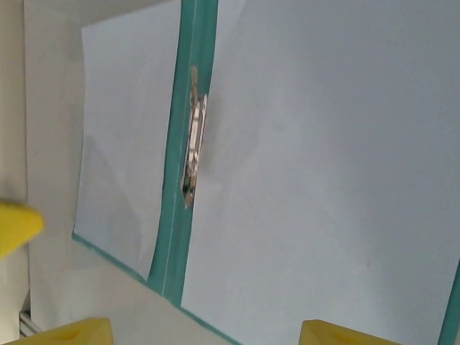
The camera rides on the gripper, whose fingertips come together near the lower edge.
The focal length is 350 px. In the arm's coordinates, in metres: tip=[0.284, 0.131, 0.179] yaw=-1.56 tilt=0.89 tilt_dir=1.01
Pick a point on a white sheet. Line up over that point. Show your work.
White sheet: pixel (343, 152)
Spot straight below the gripper: (404, 261)
Gap right in the picture ~ -0.038 m
Gap up in the picture ~ 0.068 m
Picture right, in the arm's axes = (cos(yaw), sin(yaw)) = (cos(-1.56), sin(-1.56)) = (0.011, -1.000)
Picture up, in the arm's axes = (-sin(yaw), cos(yaw)) = (1.000, 0.011)
Move = gap right * picture right + gap up * picture up = -0.038 * (0.011, -1.000) + 0.068 * (1.000, 0.011) = (0.068, 0.039) m
Target = tip + move = (0.284, 0.131) + (0.068, 0.039) = (0.352, 0.170) m
Distance to move = sqrt(0.068**2 + 0.039**2) = 0.078 m
Lined up to begin with (within 0.02 m)? 0.078 >= 0.02, so no
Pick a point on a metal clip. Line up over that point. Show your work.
Metal clip: pixel (197, 116)
Spot straight below the gripper: (404, 261)
Gap right in the picture ~ -0.159 m
Gap up in the picture ~ 0.109 m
Picture right, in the arm's axes = (cos(yaw), sin(yaw)) = (cos(-1.56), sin(-1.56)) = (0.011, -1.000)
Picture up, in the arm's axes = (-sin(yaw), cos(yaw)) = (1.000, 0.011)
Move = gap right * picture right + gap up * picture up = -0.159 * (0.011, -1.000) + 0.109 * (1.000, 0.011) = (0.107, 0.160) m
Target = tip + move = (0.284, 0.131) + (0.107, 0.160) = (0.391, 0.291) m
Distance to move = sqrt(0.107**2 + 0.160**2) = 0.192 m
Lined up to begin with (within 0.02 m)? 0.192 >= 0.02, so no
